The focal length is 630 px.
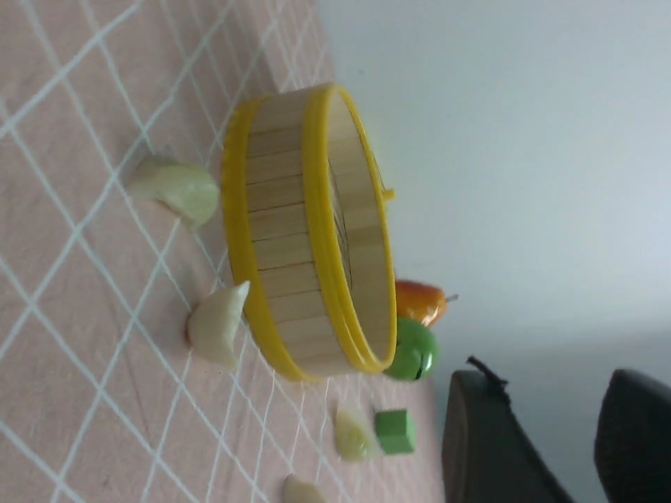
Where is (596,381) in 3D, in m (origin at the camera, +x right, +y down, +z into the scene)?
(0.422, 0.211, 1.047)

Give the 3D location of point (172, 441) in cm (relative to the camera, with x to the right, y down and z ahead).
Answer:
(-8.4, 9.8, 31.9)

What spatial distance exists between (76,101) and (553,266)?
2.585ft

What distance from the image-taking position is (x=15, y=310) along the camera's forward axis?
8.95 inches

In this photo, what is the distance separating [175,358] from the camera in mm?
334

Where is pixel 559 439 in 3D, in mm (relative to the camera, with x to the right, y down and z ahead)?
(391, 331, 1127)

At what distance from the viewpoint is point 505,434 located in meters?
0.095

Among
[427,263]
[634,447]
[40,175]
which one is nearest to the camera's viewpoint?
[634,447]

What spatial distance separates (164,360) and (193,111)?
0.163 metres

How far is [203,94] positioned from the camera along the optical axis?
414mm

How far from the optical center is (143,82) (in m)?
0.344

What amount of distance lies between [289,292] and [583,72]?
56.1cm

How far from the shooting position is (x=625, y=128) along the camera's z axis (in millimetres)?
808

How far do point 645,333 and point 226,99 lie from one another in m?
0.795

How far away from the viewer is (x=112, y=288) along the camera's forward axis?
0.290 meters

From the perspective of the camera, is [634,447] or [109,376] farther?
[109,376]

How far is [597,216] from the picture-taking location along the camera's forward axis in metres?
0.877

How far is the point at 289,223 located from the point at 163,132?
91 mm

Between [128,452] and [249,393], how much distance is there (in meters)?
0.137

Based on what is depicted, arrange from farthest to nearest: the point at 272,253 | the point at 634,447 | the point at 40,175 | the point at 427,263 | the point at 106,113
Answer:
the point at 427,263, the point at 272,253, the point at 106,113, the point at 40,175, the point at 634,447

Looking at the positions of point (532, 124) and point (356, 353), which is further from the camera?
point (532, 124)

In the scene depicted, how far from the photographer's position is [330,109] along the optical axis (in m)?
0.471
